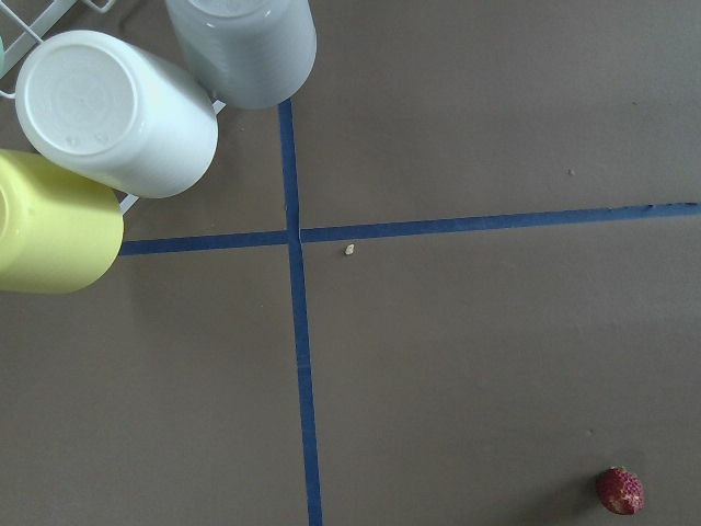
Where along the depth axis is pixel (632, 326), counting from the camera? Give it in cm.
37.5 cm.
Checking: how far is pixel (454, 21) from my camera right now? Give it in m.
0.368 m.
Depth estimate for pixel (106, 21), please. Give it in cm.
35.6 cm.
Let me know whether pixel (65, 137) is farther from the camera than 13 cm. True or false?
True.
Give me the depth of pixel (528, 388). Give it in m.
0.370 m.
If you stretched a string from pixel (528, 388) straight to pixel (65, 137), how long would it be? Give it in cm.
32.7 cm.
